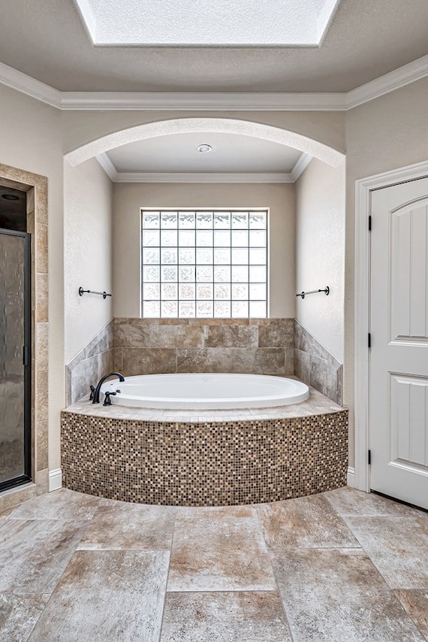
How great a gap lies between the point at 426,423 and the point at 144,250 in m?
3.11

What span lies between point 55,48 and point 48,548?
2.66 meters

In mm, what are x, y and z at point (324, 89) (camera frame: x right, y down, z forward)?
(722, -1518, 2709)

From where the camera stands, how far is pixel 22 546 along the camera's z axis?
212 cm

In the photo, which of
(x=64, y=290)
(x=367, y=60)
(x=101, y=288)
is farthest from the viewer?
(x=101, y=288)

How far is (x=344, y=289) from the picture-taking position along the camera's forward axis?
9.39 feet

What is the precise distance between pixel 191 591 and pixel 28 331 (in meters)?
1.79

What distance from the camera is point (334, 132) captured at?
2821mm

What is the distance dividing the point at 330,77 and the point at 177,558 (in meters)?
2.86

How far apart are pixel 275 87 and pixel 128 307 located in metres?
2.52

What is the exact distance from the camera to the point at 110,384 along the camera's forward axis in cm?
338

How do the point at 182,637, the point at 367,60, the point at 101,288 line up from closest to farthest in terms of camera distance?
1. the point at 182,637
2. the point at 367,60
3. the point at 101,288

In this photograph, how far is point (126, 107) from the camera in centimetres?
277

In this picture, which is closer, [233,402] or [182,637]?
[182,637]

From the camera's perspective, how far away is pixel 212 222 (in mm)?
4465

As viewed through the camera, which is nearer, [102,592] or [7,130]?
[102,592]

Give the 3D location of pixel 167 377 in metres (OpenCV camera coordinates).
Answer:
(-0.46, 0.54, 4.03)

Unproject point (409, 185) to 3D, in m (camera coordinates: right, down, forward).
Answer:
(1.18, -0.82, 2.51)

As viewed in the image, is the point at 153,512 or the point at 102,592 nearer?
the point at 102,592

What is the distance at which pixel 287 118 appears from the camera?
2.82 meters

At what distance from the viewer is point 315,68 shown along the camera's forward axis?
2467 millimetres

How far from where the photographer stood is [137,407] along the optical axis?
2.85 m

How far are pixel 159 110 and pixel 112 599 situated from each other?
2.78 m
